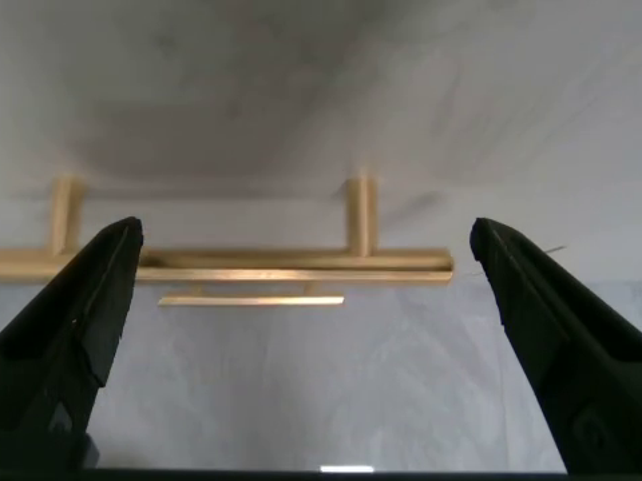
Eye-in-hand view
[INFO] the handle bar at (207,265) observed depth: 15.3 cm.
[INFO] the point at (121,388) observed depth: 51.1 cm.
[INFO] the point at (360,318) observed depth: 54.6 cm.
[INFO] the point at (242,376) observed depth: 52.6 cm.
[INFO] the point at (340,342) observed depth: 54.1 cm.
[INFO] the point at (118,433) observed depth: 50.4 cm.
